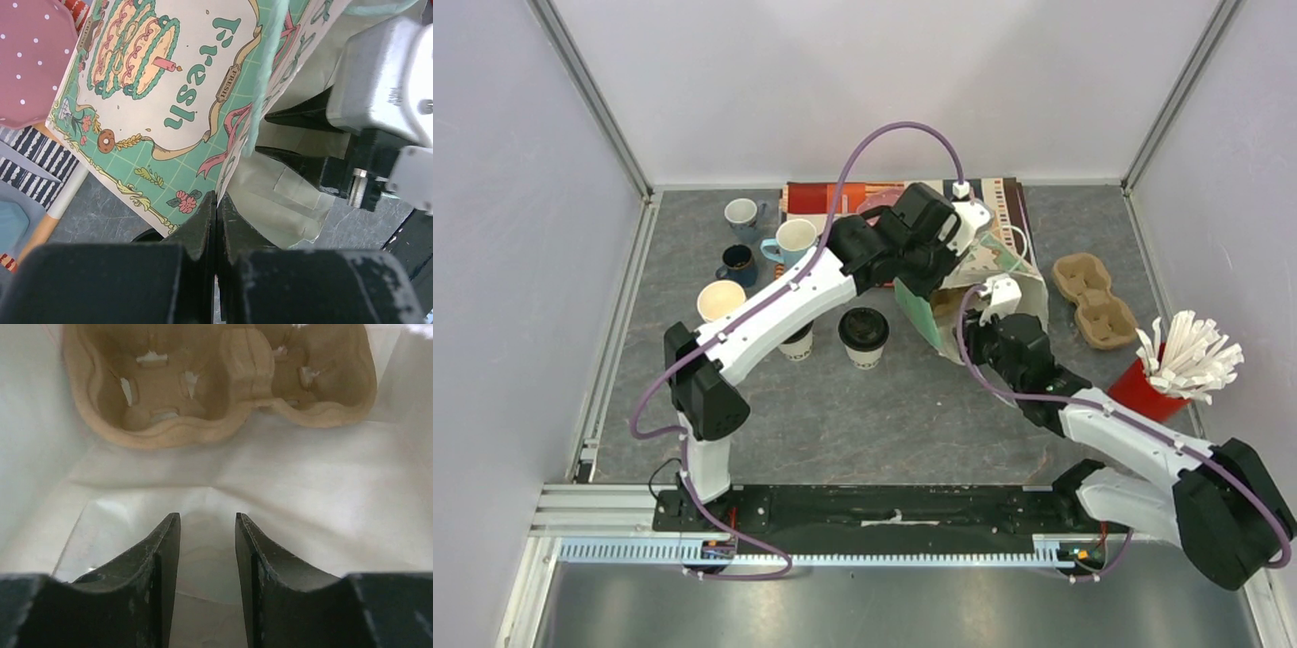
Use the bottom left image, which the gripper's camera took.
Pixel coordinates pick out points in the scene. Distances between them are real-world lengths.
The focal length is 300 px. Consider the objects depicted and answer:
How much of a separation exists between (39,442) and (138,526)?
0.083 m

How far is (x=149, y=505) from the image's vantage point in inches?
7.49

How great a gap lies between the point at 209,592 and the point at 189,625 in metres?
0.018

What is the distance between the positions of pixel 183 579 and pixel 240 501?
62mm

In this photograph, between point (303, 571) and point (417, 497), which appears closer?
point (303, 571)

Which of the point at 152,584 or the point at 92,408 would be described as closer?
the point at 152,584

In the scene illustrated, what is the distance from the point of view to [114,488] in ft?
0.658

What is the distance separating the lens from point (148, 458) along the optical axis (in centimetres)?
22.0

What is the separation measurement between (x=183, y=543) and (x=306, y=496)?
0.087 meters

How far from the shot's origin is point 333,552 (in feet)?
0.562

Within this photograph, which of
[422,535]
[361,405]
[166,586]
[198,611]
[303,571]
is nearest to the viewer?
[303,571]

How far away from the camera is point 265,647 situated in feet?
0.255

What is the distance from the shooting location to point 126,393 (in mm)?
229

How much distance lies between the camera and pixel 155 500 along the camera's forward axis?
0.192m

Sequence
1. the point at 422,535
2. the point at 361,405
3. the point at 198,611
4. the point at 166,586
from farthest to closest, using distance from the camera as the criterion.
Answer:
1. the point at 361,405
2. the point at 422,535
3. the point at 198,611
4. the point at 166,586

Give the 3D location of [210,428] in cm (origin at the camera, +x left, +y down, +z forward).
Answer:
(0.4, -3.8, 19.7)

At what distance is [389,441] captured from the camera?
0.742 ft

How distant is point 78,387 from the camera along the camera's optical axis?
18.3 cm

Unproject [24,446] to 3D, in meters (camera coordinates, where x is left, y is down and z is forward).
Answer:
(0.115, -0.023, 0.175)

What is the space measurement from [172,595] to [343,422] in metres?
0.169

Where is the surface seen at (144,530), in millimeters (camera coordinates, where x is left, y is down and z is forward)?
(44, 27, 182)

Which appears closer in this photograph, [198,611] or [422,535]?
[198,611]

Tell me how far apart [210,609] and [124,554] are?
72 millimetres
